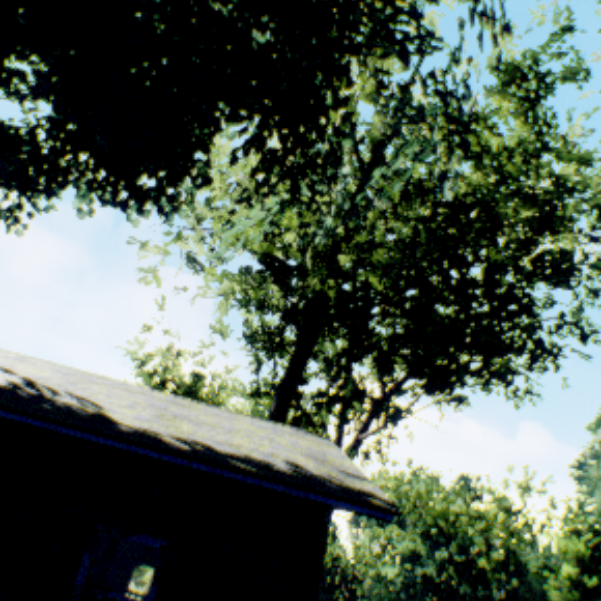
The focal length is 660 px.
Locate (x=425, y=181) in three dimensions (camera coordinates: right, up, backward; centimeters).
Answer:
(529, 521, -2803)

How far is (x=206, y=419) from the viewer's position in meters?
12.3

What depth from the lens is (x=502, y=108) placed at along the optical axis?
75.5ft

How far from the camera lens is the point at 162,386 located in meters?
54.2

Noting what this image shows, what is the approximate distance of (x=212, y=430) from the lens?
11.1 m

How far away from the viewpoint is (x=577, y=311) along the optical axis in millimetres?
28334

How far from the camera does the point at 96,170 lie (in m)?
13.5

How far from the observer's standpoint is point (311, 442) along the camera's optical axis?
13359 millimetres

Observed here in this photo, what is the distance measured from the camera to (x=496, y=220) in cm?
2497

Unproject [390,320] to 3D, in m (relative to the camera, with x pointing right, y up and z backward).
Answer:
(4.03, -0.71, -30.25)

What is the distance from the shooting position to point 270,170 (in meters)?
14.7

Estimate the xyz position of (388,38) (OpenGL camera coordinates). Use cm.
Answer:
(178, 538, -1315)
